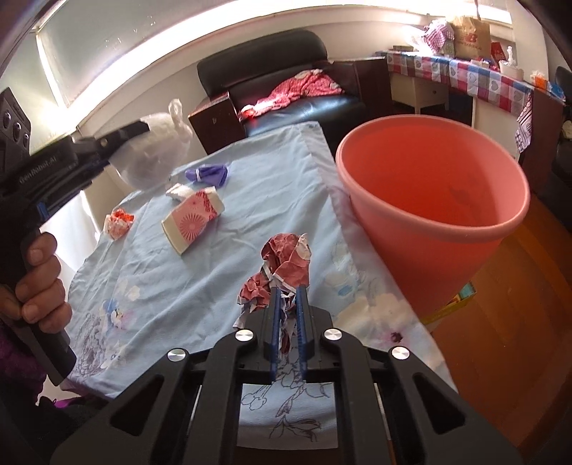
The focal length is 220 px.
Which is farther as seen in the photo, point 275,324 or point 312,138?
point 312,138

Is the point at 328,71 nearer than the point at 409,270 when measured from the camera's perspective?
No

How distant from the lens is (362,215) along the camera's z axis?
188mm

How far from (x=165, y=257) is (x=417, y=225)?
0.940ft

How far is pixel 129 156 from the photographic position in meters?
0.117

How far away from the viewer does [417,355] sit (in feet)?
0.363

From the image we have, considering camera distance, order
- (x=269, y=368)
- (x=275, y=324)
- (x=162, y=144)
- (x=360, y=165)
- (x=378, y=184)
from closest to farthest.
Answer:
1. (x=269, y=368)
2. (x=275, y=324)
3. (x=162, y=144)
4. (x=360, y=165)
5. (x=378, y=184)

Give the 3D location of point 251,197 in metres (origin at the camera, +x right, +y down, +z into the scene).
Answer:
(-0.047, -0.050, 0.287)

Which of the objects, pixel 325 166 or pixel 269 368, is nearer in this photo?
pixel 269 368

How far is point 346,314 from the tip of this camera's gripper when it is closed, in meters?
0.042

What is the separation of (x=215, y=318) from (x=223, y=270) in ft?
0.166

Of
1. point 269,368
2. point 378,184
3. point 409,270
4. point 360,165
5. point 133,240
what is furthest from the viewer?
point 133,240

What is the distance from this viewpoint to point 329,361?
0.223 ft

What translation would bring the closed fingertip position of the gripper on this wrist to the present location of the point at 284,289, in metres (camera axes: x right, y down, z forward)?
(-0.003, -0.002, 0.008)

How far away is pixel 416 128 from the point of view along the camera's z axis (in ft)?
0.808

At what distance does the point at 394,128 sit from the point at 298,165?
0.150m

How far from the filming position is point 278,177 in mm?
297

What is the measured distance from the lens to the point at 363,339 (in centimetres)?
12.2

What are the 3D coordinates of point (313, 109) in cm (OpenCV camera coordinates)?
(11.5, -54.6, 84.3)

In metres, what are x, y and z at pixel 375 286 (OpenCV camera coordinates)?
(0.066, 0.038, 0.152)

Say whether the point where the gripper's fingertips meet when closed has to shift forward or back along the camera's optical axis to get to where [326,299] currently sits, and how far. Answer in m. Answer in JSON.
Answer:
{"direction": "forward", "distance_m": 0.021}

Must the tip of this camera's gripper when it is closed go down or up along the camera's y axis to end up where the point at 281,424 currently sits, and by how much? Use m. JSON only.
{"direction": "down", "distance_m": 0.073}

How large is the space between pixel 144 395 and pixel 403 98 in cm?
197.5

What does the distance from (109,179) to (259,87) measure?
1.324 metres

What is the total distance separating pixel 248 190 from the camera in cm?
30.0

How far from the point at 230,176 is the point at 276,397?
0.321m

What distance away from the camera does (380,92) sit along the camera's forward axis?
2.584 ft
